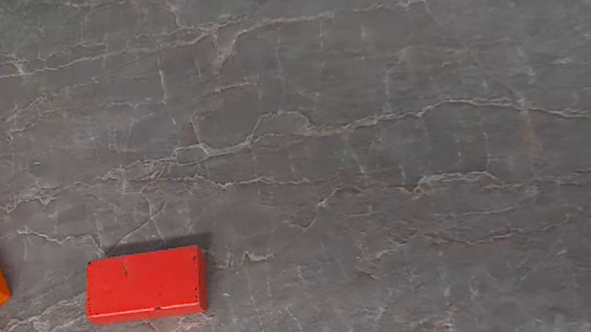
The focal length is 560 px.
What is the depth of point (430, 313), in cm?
26.9
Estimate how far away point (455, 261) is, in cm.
27.5
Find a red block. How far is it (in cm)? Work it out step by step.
Pixel: (142, 286)
Edges: (87, 292), (204, 278)
Apparent size = √((204 - 87)² + (292 - 278)²) = 118 px
True size ≈ 6.3 cm
Depth = focal length · true size / apparent size = 560 · 6.3 / 118 = 29.9 cm
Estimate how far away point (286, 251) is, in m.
0.293
